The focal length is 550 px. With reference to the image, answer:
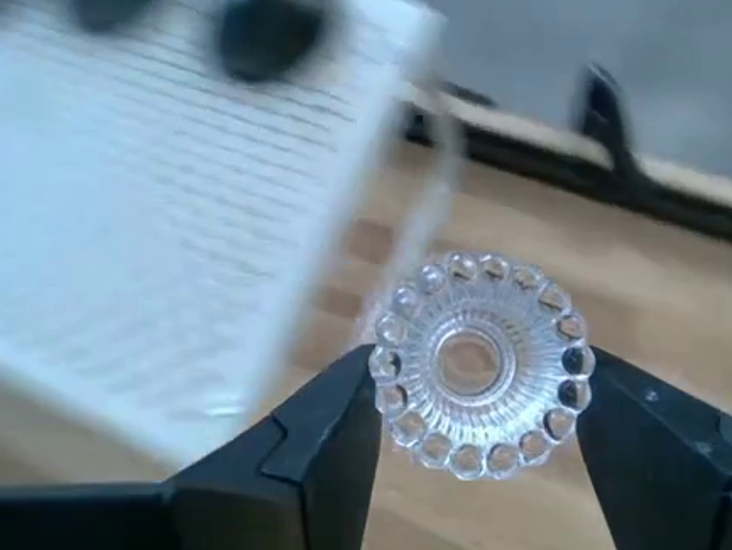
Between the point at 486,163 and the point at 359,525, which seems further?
the point at 486,163

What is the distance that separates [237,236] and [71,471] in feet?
0.91

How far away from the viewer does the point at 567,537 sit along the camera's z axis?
0.32 m

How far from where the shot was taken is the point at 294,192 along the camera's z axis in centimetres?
25.2

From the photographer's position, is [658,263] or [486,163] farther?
[486,163]

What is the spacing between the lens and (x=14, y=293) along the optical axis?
27.5 centimetres

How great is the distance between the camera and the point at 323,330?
1.308 ft

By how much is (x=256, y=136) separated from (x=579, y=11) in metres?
1.33

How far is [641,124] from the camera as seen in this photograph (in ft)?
3.95

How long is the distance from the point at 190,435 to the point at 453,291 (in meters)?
0.17

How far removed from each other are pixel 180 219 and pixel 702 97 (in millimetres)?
1320

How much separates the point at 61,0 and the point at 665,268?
15.63 inches

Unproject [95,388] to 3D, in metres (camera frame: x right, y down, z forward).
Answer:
(-0.116, 0.049, 0.251)

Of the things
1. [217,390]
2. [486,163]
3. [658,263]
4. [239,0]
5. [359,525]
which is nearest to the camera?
[359,525]

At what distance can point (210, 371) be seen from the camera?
0.783ft

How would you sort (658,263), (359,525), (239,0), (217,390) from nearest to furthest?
1. (359,525)
2. (217,390)
3. (239,0)
4. (658,263)

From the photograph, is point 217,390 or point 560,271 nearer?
point 217,390

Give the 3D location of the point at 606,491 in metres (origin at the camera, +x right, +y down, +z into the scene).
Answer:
(0.039, 0.035, 0.084)

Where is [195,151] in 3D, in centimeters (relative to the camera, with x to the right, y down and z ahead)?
(-8.0, -5.9, 27.2)

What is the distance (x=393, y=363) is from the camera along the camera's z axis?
95 mm

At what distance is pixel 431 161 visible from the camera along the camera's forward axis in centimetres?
42.1

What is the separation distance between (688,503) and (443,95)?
1.254 ft

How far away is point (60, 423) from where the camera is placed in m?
0.43
